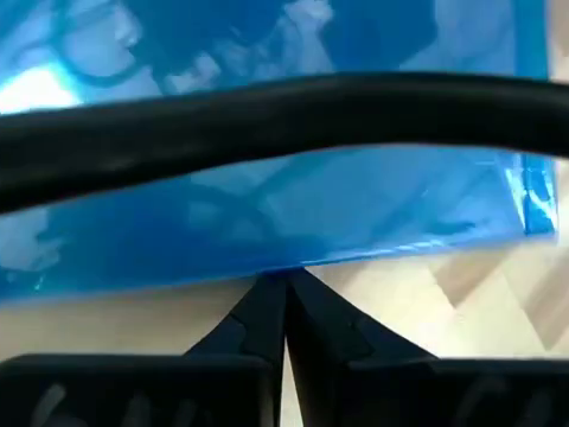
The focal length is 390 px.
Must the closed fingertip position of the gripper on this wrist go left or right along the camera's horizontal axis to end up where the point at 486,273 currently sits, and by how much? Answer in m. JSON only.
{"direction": "right", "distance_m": 0.056}

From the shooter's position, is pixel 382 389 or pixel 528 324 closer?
pixel 382 389

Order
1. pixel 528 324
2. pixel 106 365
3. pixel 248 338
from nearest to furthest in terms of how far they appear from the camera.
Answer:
1. pixel 106 365
2. pixel 248 338
3. pixel 528 324

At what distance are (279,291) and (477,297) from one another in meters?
0.060

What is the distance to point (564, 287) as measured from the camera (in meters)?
0.121

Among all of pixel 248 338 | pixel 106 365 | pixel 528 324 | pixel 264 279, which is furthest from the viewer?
pixel 528 324

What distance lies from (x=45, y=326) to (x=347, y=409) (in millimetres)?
64

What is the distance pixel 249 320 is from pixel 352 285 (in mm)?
40

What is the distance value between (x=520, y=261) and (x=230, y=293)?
85mm

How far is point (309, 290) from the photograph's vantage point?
0.088 m

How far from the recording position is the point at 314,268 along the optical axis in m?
0.102

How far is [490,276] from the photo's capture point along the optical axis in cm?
11.3

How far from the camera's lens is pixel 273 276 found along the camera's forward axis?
95 millimetres

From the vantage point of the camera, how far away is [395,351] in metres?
0.062

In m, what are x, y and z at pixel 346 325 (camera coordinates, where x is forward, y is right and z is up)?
(0.071, 0.011, -0.020)

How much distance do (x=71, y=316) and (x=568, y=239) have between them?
0.139m

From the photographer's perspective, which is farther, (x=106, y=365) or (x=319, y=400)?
(x=319, y=400)

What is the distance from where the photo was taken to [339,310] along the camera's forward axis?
3.04 inches

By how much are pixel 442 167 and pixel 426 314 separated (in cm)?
4.0

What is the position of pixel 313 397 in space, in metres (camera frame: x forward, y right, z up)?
(0.075, 0.006, -0.036)

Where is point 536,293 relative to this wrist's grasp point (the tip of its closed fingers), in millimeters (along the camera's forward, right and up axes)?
(7, 73, -3)

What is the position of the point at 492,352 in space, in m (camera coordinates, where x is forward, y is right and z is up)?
(0.112, 0.058, -0.039)

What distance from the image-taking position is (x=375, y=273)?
104mm

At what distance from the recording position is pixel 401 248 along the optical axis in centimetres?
10.7

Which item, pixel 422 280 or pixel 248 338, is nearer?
pixel 248 338

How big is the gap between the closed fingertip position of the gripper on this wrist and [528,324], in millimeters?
71
